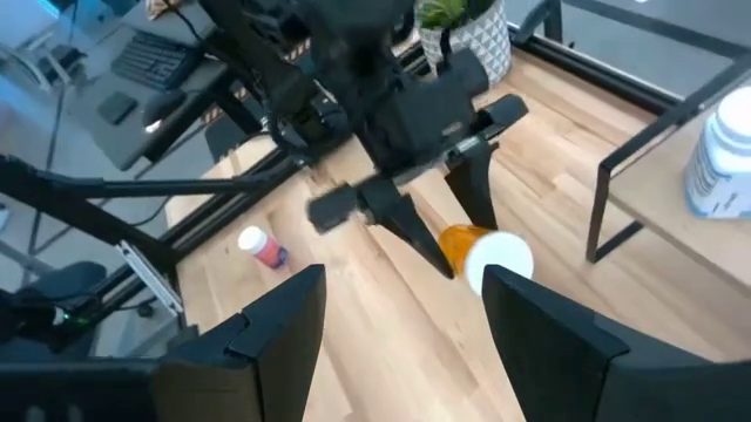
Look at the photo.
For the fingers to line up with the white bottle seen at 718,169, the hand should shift 207 mm right.
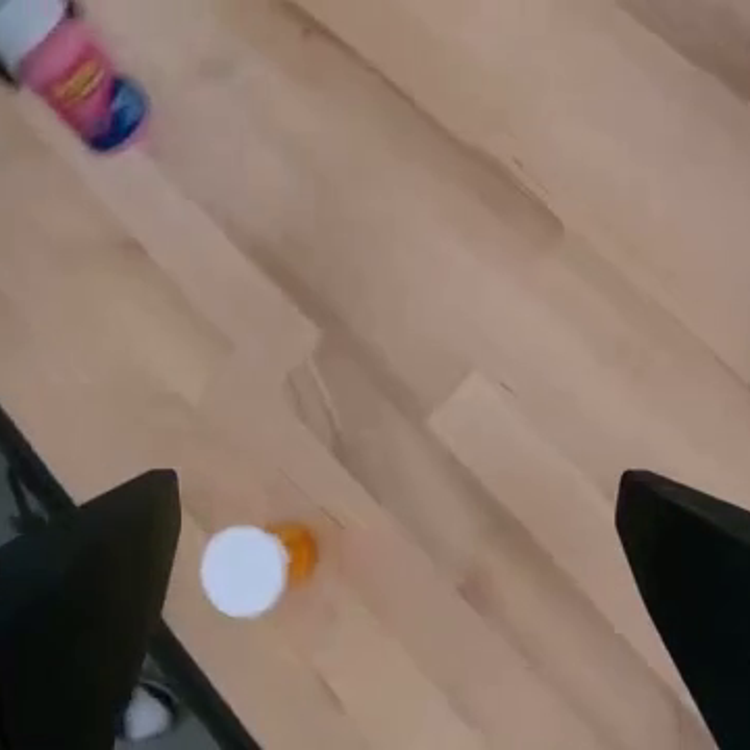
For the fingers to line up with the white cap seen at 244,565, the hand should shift 60 mm left.
